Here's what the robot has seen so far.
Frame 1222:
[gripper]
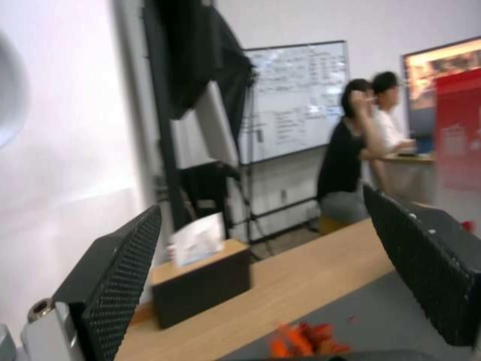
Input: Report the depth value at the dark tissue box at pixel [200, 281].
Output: around 0.53 m
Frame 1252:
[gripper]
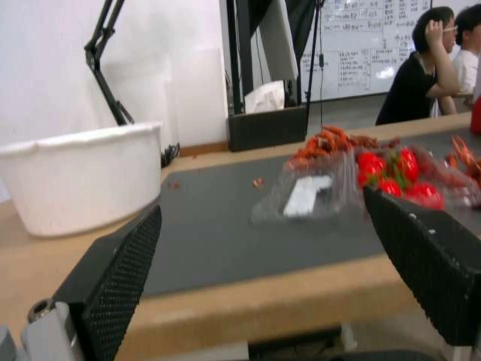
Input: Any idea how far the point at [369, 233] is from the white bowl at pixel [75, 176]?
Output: around 0.33 m
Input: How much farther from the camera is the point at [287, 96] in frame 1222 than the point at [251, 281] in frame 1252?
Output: 2.43 m
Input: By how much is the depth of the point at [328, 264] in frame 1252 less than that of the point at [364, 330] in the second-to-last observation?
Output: 0.21 m
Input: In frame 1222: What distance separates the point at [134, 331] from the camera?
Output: around 0.53 m
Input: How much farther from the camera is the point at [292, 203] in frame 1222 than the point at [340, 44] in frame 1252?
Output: 0.45 m
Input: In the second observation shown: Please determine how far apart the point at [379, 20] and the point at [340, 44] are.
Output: around 0.46 m
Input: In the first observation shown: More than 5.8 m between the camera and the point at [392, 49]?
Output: no
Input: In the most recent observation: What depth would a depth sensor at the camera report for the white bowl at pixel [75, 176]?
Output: around 0.29 m
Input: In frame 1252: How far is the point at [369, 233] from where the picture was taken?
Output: around 0.23 m
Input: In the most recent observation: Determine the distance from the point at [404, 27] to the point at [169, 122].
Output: around 2.83 m
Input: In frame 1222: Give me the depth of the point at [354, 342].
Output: around 0.39 m
